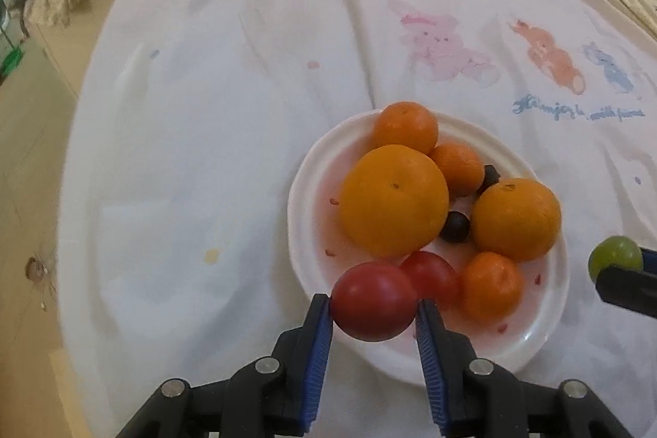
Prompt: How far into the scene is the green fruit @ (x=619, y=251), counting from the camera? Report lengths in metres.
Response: 0.120

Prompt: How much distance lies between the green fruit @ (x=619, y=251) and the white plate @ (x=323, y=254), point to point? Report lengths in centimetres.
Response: 15.9

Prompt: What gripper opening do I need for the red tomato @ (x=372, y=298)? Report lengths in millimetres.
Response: 31

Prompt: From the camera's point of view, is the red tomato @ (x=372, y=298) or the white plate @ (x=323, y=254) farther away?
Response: white plate

